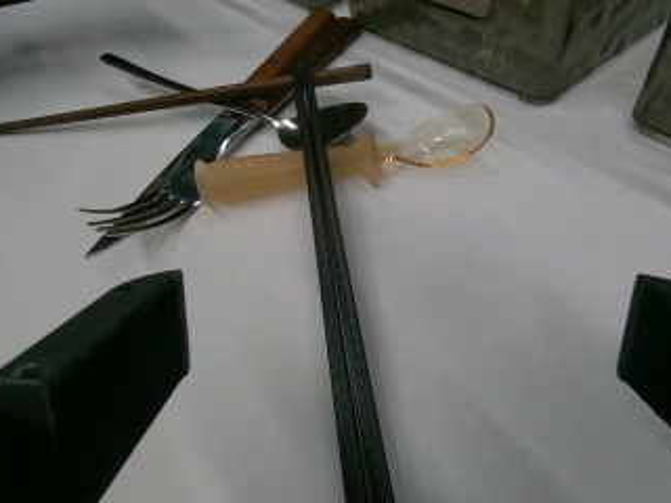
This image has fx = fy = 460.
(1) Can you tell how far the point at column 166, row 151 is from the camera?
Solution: 9.5 inches.
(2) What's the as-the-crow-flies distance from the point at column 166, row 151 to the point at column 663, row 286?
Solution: 8.9 inches.
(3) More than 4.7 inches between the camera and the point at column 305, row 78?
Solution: Yes.
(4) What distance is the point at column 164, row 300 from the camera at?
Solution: 3.1 inches.
